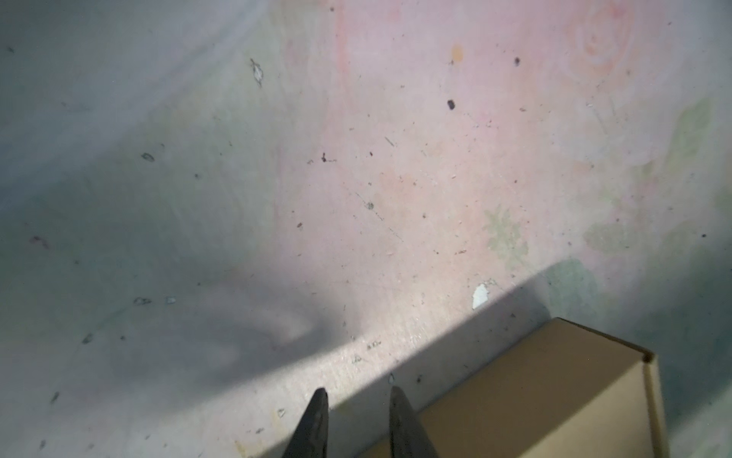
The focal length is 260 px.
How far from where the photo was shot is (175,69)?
0.09 m

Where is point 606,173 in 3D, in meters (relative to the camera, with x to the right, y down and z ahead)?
(0.143, -0.041, 0.146)

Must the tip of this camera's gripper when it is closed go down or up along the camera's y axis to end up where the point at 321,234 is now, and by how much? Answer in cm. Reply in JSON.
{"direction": "up", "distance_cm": 5.7}

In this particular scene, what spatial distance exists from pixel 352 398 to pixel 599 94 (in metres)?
0.20

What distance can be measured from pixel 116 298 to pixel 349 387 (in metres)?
0.10

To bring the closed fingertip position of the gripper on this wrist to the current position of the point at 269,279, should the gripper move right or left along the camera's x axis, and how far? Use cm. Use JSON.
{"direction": "left", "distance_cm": 3.5}

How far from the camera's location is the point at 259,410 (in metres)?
0.11

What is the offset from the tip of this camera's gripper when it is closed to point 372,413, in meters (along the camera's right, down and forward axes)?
(0.009, 0.024, 0.033)

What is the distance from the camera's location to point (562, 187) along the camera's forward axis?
139 mm

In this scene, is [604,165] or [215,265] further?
[604,165]

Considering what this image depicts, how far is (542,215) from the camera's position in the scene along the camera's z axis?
138mm

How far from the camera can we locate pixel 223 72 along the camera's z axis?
0.09 meters

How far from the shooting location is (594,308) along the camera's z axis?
0.520ft

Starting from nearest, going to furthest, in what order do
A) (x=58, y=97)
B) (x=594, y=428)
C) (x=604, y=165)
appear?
(x=58, y=97) → (x=594, y=428) → (x=604, y=165)

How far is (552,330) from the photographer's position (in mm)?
139

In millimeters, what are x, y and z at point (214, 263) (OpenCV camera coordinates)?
(-55, 5, 100)

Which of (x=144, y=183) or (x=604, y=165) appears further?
(x=604, y=165)

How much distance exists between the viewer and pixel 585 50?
0.13m

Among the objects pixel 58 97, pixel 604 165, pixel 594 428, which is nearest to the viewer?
pixel 58 97

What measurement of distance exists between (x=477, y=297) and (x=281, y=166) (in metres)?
0.11

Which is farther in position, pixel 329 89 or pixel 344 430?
pixel 344 430

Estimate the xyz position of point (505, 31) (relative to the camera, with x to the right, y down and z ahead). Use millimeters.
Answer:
(69, -94, 118)

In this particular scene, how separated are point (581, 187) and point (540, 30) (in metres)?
0.08

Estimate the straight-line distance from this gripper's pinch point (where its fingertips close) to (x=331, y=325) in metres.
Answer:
0.03

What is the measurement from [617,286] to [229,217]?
0.22m

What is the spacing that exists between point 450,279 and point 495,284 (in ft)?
0.09

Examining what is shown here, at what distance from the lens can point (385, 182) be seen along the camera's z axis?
4.46 inches
